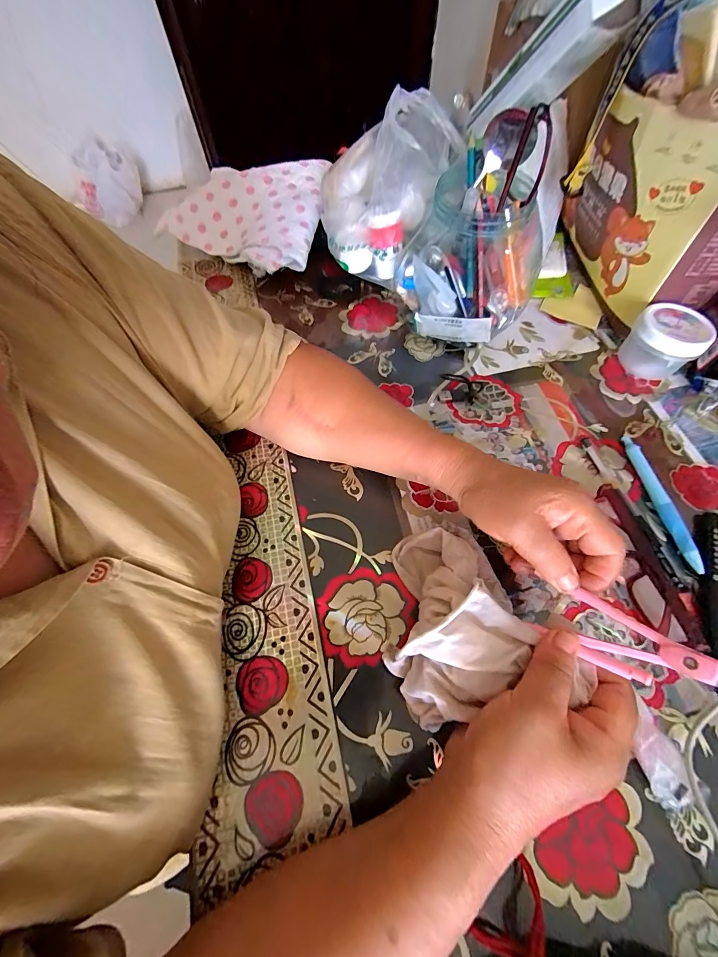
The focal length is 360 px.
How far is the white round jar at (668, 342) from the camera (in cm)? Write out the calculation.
Opposite edges: (622, 342), (714, 341)
True size across the view ≈ 9.6 cm
Size in the image = √((714 − 622)² + (342 − 341)²) = 92 px
Depth = focal length × true size / size in the image = 360 × 9.6 / 92 = 37.6 cm
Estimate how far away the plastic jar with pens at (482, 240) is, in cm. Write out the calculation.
Opposite edges: (535, 106), (455, 345)
True size across the view ≈ 25.4 cm
Size in the image = √((535 − 455)² + (345 − 106)²) = 252 px
Depth = focal length × true size / size in the image = 360 × 25.4 / 252 = 36.3 cm
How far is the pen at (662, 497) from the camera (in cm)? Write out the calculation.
Opposite edges: (625, 435), (702, 575)
True size across the view ≈ 14.2 cm
Size in the image = √((702 − 625)² + (575 − 435)²) = 160 px
Depth = focal length × true size / size in the image = 360 × 14.2 / 160 = 31.9 cm
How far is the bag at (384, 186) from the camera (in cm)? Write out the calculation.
Opposite edges: (433, 94), (340, 266)
True size across the view ≈ 21.9 cm
Size in the image = √((433 − 340)² + (266 − 94)²) = 196 px
Depth = focal length × true size / size in the image = 360 × 21.9 / 196 = 40.2 cm
